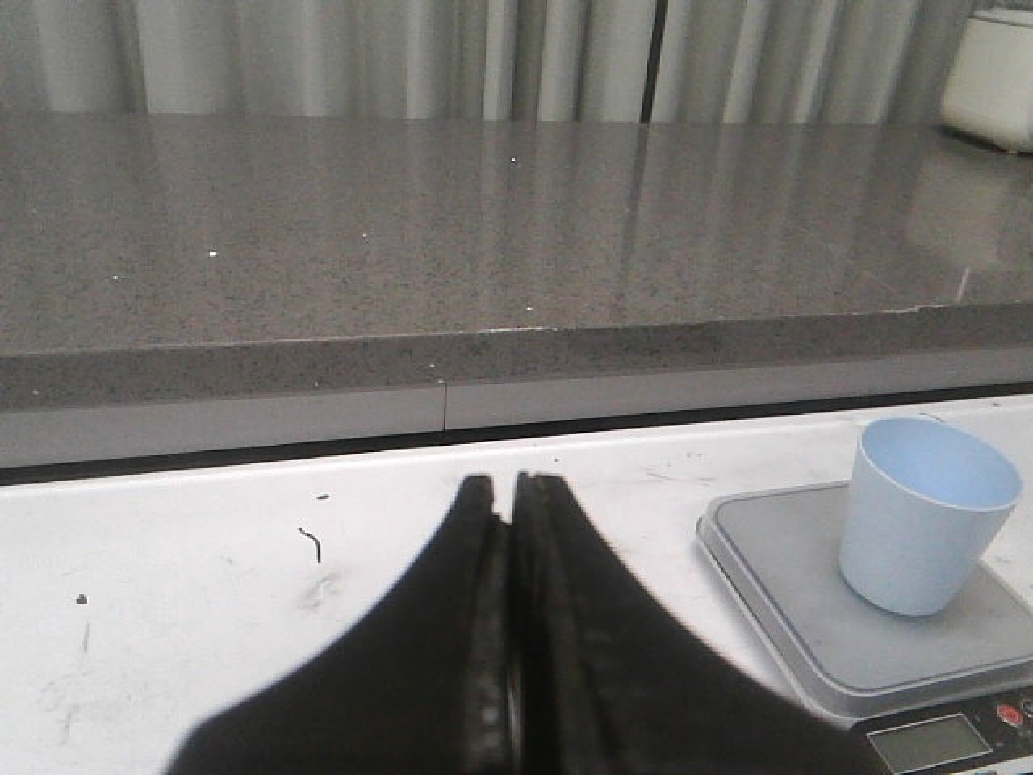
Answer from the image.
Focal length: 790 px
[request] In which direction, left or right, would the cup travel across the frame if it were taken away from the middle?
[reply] right
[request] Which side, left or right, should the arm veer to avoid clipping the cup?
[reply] left
